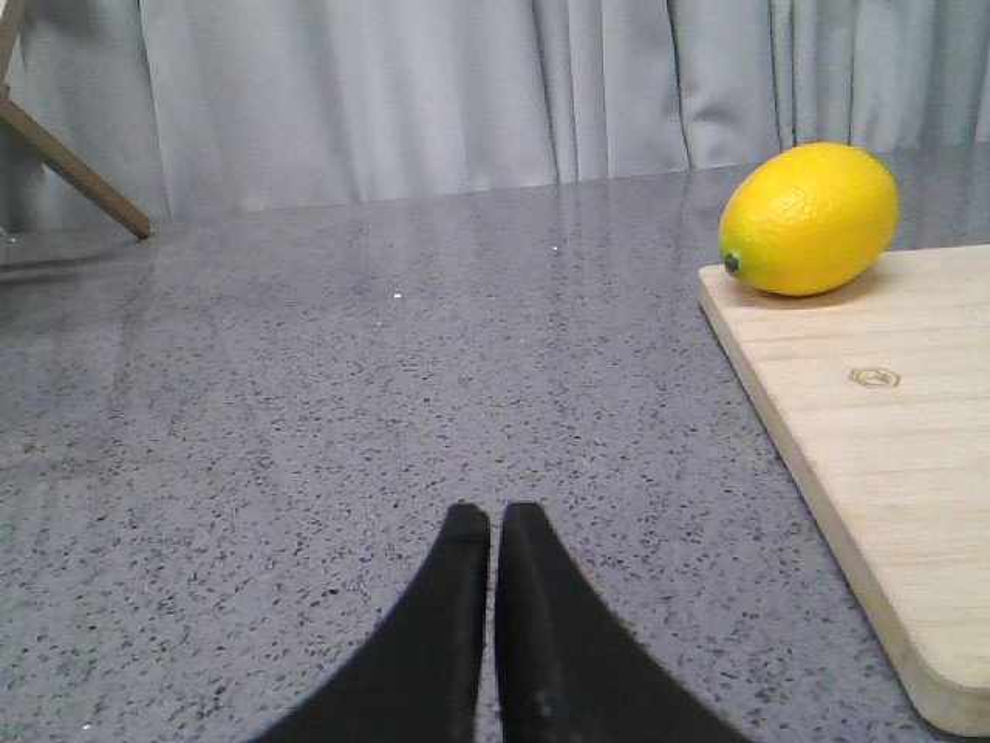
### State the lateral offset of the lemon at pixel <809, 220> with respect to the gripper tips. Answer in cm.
14.0 to the right

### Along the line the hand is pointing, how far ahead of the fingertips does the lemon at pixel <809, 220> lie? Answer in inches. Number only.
9.1

